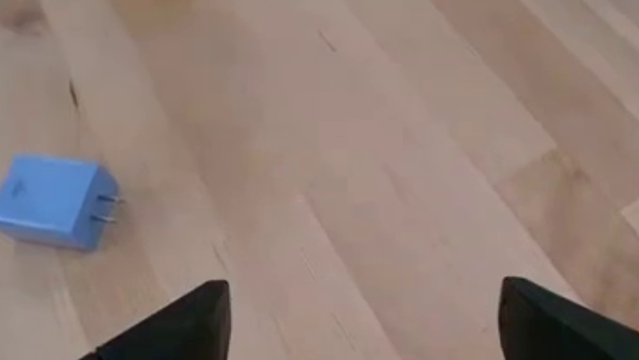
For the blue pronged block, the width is 6 cm.
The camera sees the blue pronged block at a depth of 31 cm.
